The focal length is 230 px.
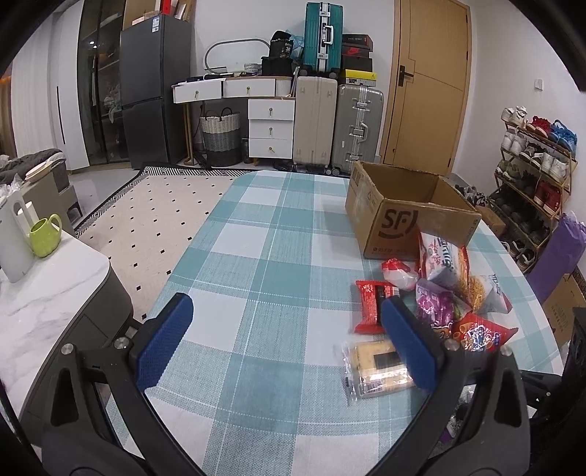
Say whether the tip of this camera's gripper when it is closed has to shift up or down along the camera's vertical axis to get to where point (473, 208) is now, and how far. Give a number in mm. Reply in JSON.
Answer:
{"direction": "up", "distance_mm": 78}

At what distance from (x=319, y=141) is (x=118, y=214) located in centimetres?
192.2

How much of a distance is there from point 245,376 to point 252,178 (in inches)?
21.57

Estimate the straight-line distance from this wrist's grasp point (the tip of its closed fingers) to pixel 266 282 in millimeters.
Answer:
221

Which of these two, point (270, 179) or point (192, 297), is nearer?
point (192, 297)

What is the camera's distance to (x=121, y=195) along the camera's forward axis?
1.739m

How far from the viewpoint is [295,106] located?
6.012 feet

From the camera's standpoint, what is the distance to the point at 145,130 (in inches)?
78.25

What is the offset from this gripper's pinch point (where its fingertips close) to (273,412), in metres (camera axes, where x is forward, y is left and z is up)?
(0.054, 0.015, -0.163)

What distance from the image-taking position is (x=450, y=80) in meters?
1.954

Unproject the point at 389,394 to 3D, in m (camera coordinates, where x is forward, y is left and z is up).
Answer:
(0.197, -0.124, -0.198)

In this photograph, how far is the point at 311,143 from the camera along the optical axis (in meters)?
2.039

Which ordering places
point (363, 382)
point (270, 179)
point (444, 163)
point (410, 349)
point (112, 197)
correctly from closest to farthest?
point (410, 349)
point (363, 382)
point (270, 179)
point (112, 197)
point (444, 163)

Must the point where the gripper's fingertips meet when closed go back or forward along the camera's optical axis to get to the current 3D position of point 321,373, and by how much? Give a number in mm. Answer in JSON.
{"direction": "forward", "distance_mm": 97}

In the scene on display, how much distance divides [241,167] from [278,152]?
1.345 feet

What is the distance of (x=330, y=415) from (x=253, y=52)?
2959 millimetres

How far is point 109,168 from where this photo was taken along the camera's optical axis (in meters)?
2.283

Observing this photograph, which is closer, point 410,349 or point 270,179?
point 410,349

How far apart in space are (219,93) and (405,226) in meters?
2.111

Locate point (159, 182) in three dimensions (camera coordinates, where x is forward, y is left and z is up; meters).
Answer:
(1.961, 1.276, 0.481)

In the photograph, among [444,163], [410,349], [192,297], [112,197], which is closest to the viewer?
[410,349]

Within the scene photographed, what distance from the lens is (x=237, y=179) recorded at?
653 mm

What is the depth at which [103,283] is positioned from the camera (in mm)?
419

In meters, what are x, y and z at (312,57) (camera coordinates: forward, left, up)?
(1.584, -0.231, 1.553)

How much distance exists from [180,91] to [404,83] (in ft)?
8.711

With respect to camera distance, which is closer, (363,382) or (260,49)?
(363,382)

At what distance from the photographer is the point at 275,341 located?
0.859 ft
